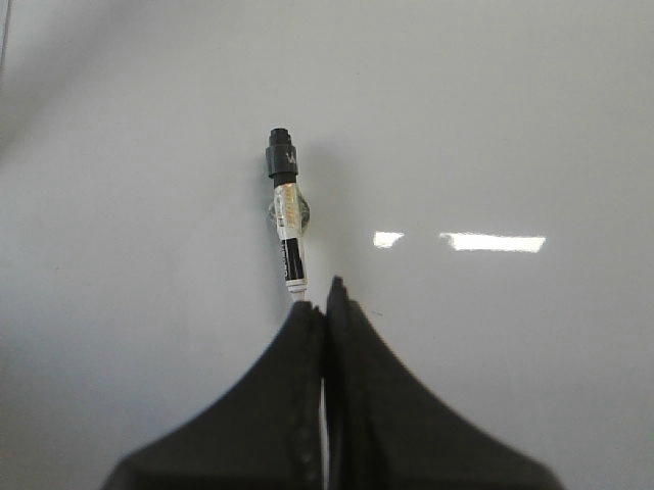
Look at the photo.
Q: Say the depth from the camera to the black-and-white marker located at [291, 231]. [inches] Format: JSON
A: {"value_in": 13.6}
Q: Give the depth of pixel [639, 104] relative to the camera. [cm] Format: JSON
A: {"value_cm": 38.3}
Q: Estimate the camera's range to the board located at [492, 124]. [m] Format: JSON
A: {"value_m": 0.385}
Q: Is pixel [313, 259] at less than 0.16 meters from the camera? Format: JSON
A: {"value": false}
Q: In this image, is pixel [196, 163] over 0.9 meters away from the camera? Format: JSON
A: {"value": false}
